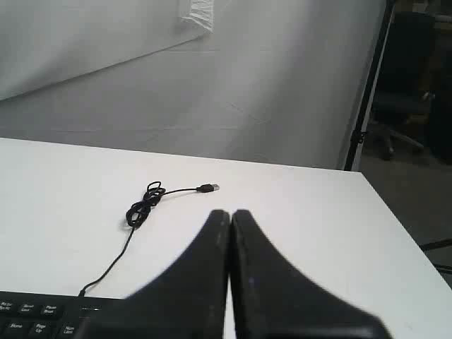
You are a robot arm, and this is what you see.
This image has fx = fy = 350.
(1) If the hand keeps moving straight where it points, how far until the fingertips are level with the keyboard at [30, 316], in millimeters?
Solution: 136 mm
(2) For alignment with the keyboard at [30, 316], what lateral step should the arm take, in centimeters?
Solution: 16.8 cm to the left
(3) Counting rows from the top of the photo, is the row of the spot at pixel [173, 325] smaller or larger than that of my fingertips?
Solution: larger
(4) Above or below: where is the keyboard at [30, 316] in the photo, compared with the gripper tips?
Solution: below
